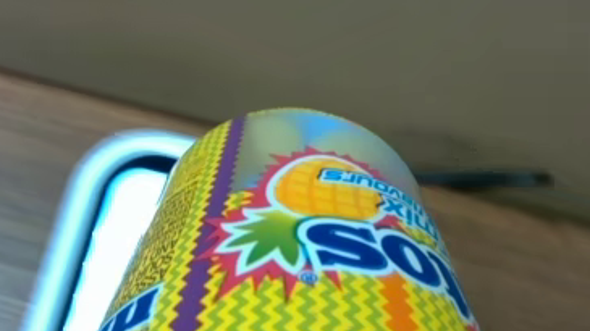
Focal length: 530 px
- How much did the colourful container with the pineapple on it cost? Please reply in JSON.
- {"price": null, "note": "The price can't be told from the photo."}
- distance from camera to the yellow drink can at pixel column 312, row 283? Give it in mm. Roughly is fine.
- Somewhere near 62 mm.
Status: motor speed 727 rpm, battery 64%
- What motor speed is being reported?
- The reported motor speed is 727 rpm.
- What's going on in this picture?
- A brightly patterned, mostly yellow container with a cartoon pineapple on its label is seen up close, with a white-rimmed object beside it and a wood-look surface and plain wall behind.
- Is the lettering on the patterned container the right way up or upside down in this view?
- Upside down
